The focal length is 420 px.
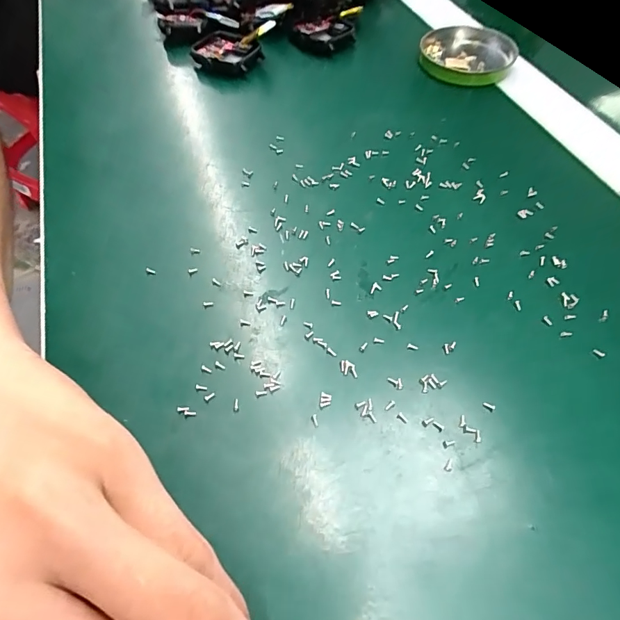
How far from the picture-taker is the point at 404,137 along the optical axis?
25.9 centimetres

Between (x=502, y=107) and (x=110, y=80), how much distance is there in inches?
17.14

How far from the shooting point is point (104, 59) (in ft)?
1.568

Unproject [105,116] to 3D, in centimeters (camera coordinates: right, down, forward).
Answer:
(-24.8, -23.4, 50.8)

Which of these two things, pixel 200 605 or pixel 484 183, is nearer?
pixel 200 605

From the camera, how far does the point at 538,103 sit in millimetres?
323

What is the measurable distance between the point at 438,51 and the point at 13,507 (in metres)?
0.366

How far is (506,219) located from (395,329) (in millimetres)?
92

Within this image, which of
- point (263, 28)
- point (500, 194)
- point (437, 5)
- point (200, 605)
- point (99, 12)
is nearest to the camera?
point (200, 605)

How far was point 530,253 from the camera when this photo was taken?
0.673 ft

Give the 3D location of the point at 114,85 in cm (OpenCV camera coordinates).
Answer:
(-22.6, -25.9, 48.5)

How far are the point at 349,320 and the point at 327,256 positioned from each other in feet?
0.123

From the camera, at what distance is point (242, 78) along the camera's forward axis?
296 mm

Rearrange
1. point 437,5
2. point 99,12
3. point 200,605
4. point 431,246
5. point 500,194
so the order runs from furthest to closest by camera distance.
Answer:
1. point 437,5
2. point 99,12
3. point 500,194
4. point 431,246
5. point 200,605

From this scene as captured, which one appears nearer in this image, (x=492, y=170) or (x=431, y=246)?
(x=431, y=246)

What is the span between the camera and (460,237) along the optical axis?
0.694 ft

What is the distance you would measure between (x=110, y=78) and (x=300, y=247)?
426mm

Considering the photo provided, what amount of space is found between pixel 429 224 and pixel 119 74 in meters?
0.439

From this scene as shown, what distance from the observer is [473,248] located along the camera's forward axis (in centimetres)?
20.7

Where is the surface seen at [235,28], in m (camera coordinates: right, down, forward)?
(-0.055, -0.208, 0.310)

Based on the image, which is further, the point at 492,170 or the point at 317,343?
the point at 492,170

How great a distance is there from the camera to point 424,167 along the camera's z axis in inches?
9.38

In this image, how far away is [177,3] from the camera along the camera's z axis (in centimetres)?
33.3
